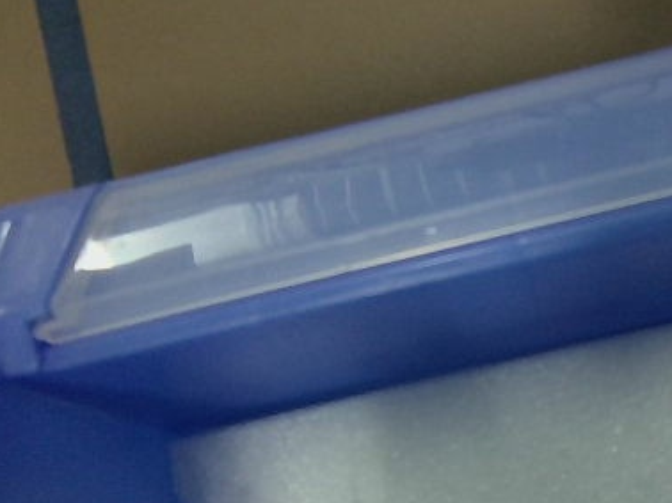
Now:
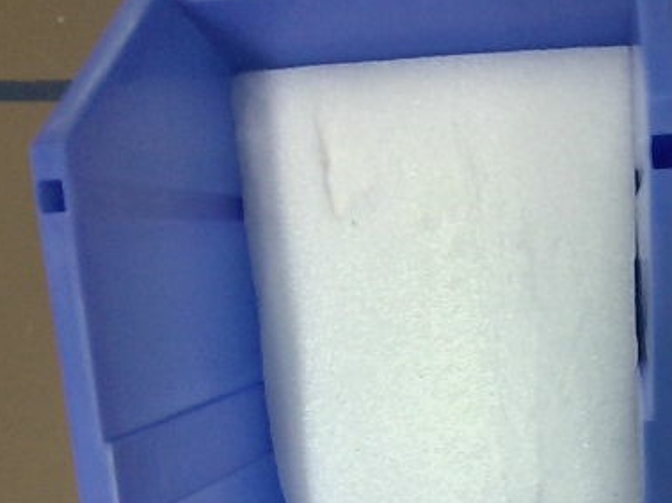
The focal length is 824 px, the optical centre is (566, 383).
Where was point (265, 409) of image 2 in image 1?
out of view
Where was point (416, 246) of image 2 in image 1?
out of view
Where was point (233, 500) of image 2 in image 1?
out of view
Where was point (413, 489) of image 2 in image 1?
out of view
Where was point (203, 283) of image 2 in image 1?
out of view
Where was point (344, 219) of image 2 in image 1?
out of view
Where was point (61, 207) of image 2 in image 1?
out of view
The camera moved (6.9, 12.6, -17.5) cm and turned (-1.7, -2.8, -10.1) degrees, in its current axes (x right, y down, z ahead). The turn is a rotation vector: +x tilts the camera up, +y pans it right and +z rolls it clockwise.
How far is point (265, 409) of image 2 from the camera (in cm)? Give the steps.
Match in image 1: out of view, so can't triangulate
Estimated depth: about 37.5 cm
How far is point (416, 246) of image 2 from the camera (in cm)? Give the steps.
Match in image 1: out of view, so can't triangulate
Estimated depth: about 35.6 cm
